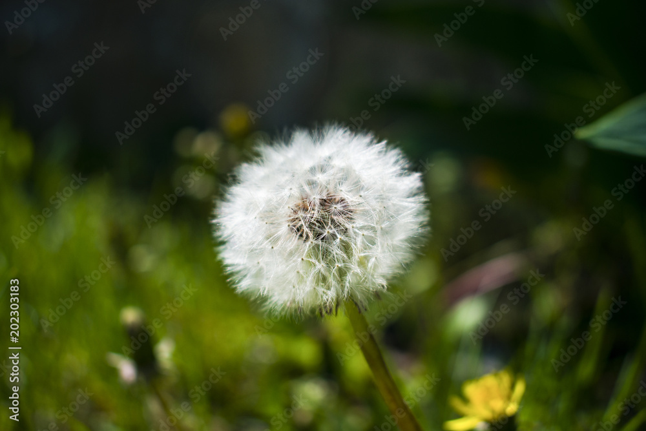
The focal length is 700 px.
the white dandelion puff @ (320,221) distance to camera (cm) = 14.6
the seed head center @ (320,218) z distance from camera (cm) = 14.6
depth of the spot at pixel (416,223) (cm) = 14.8
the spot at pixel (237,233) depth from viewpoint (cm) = 14.8
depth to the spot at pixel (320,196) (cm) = 14.8
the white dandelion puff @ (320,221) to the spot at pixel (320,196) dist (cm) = 0.6
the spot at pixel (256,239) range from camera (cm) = 14.6
